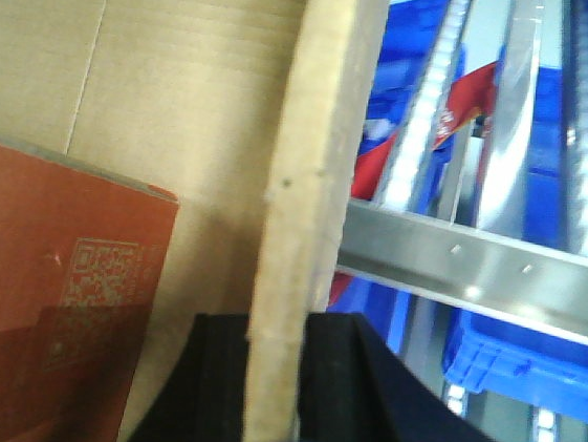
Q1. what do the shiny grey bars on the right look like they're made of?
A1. they look like they're made of metal.

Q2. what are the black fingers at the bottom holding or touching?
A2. they seem to be on the long beige edge that runs up the middle.

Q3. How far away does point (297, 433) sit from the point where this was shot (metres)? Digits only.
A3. 0.081

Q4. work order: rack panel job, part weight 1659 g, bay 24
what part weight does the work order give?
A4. 1659 g

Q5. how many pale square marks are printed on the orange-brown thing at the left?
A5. just one

